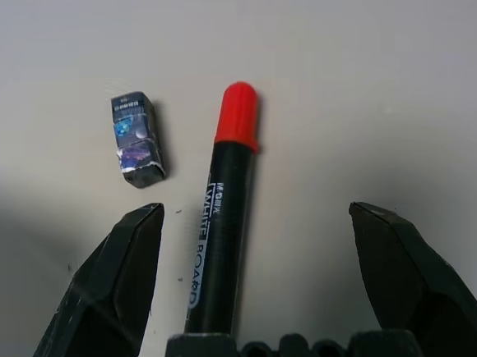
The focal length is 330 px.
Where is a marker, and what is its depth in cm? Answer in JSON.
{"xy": [224, 212], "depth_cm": 12.9}
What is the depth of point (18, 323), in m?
0.138
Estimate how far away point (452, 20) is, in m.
0.154
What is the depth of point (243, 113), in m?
0.142
